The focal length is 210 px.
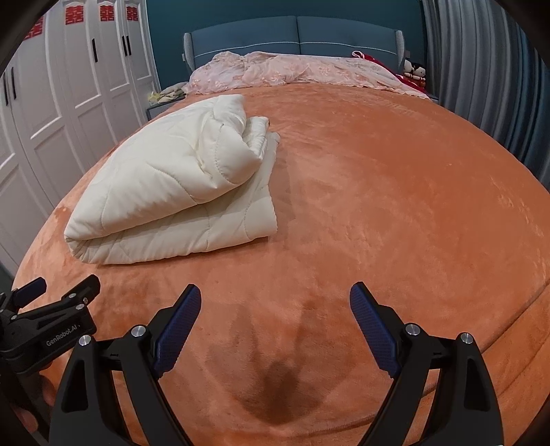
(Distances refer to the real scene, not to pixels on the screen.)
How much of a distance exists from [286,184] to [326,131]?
0.776 ft

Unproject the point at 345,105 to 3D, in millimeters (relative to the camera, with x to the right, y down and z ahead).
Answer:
(241, -432, 620)

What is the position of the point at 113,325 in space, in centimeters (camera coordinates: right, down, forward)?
(-16.4, 9.6, 15.3)

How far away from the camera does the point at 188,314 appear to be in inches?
3.73

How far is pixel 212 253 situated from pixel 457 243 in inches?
11.14

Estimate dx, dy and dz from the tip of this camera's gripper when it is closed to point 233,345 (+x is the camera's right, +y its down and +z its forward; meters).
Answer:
(-0.034, 0.053, 0.017)

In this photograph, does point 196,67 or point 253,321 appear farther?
point 196,67

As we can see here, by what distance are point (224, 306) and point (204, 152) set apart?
12.8 cm

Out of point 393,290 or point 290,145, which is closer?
point 393,290

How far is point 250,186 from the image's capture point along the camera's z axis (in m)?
0.19

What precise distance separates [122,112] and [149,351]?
72.73 inches

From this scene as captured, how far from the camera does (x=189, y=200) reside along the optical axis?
163 millimetres

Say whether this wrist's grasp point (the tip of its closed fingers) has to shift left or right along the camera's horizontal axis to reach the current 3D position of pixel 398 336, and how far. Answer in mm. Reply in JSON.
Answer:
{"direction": "right", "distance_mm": 47}

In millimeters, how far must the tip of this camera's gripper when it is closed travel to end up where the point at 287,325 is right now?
48

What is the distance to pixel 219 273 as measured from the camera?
195 millimetres

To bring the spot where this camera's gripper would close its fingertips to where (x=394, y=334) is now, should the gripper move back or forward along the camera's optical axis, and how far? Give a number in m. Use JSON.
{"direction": "back", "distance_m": 0.062}

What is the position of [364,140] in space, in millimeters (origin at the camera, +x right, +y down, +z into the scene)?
(186, -190, 393)

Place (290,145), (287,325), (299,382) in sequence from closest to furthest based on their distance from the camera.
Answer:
1. (299,382)
2. (287,325)
3. (290,145)

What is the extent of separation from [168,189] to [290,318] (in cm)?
14.2

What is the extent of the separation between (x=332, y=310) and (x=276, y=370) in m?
0.07

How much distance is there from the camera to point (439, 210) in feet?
0.75

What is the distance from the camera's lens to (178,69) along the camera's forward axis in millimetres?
1414

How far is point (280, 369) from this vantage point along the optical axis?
0.432ft

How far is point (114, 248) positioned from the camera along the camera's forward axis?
0.611 ft

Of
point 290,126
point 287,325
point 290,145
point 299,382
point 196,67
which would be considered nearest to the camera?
point 299,382

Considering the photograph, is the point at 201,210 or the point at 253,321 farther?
the point at 201,210

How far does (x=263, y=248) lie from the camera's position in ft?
0.70
